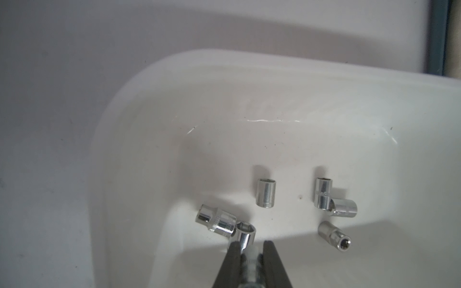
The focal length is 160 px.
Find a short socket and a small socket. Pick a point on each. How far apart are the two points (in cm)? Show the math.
Short socket: at (220, 221), depth ≈ 13.3 cm
Small socket: at (266, 184), depth ≈ 13.7 cm
Gap in the image plane ≈ 4.8 cm
Depth gap = 13.7 − 13.3 = 0.4 cm
Distance = √(gap in the image plane² + depth gap²) = √(4.8² + 0.4²) = 4.8 cm
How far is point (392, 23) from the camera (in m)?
0.164
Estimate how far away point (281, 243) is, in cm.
15.4
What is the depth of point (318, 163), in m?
0.155
